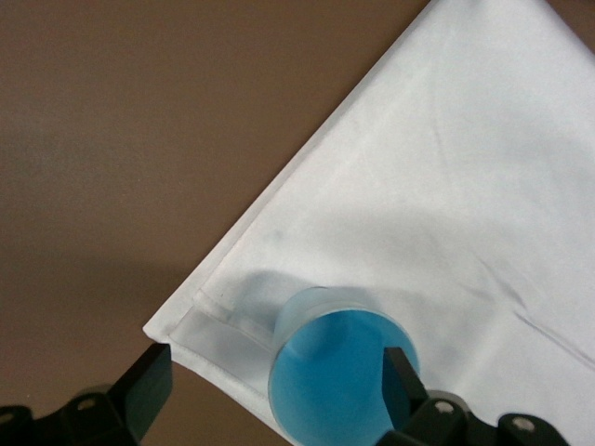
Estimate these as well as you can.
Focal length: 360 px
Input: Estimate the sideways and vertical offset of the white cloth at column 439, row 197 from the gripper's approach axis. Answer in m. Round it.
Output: Move the gripper 0.11 meters right and 0.07 meters up.
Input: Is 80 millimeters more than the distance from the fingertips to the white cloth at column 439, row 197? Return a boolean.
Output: False
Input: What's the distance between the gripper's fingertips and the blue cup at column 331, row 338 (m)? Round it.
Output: About 0.10 meters from the blue cup at column 331, row 338.
